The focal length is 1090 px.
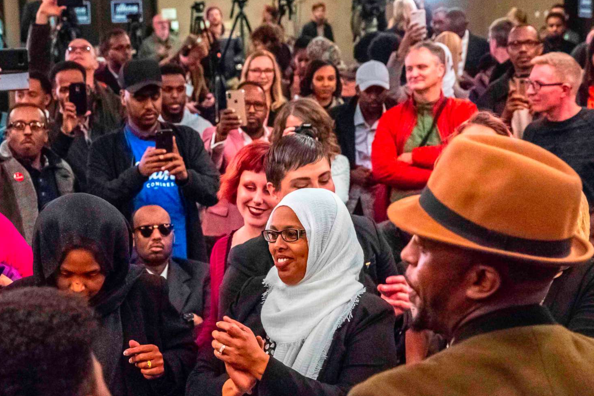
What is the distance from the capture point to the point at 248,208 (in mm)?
3238

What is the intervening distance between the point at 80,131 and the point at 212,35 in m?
4.25

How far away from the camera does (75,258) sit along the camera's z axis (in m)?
2.42

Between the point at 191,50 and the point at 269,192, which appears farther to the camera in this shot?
the point at 191,50

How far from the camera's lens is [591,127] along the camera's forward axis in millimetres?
4102

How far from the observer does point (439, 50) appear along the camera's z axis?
4.41 metres

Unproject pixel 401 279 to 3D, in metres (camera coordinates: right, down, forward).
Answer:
(0.23, 0.18, 2.37)

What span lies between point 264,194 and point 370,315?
91 cm

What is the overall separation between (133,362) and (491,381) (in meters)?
1.27

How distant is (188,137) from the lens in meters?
4.29

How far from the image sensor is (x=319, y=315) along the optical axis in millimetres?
2362

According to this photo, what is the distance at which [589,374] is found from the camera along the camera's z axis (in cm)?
136

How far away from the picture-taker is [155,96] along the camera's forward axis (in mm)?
4455

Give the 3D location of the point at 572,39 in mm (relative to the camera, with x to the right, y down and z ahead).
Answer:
(2603, -1494, 10384)

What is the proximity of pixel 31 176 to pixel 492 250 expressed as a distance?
305cm

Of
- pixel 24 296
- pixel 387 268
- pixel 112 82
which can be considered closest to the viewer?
pixel 24 296

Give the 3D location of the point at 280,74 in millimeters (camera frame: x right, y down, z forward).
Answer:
(-88, -669, 5949)

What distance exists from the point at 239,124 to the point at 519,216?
3.62 meters

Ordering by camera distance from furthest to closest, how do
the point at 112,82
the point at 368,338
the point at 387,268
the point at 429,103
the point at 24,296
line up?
1. the point at 112,82
2. the point at 429,103
3. the point at 387,268
4. the point at 368,338
5. the point at 24,296

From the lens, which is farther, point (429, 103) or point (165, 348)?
point (429, 103)

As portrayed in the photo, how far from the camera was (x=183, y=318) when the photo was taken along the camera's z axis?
3.02 meters

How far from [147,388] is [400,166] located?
1.94 m

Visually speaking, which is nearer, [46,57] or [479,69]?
[46,57]
